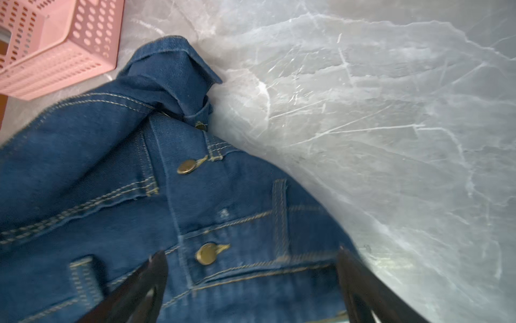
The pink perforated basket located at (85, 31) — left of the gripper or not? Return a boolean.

true

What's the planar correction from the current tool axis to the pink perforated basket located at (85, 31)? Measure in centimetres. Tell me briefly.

Move the gripper 27.4cm left and 12.5cm up.

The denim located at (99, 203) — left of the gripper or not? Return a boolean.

true

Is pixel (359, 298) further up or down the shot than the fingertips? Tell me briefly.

Pixel (359, 298) is further down in the shot.

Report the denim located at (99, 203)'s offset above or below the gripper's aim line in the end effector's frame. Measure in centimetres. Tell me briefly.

Move the gripper 2.1cm down.

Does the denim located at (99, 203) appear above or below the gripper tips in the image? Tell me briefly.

In the image, the denim located at (99, 203) is above the gripper tips.

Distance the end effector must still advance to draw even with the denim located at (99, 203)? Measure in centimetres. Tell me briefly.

It's 6.7cm.

